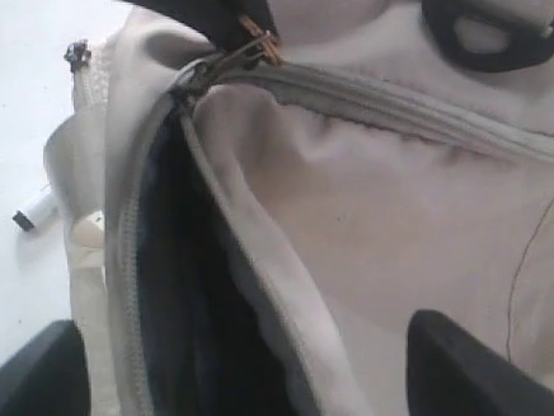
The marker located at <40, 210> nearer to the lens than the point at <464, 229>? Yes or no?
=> no
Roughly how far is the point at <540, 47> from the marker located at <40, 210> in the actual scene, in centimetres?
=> My estimate is 27.0 cm.
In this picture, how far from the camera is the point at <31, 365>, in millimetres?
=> Maybe 96 mm.
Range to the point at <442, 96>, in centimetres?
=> The point at <442, 96> sits about 22.3 cm away.
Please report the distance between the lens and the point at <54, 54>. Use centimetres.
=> Close to 40.0 cm.
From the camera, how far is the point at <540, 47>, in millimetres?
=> The camera is 214 mm from the point at <540, 47>.
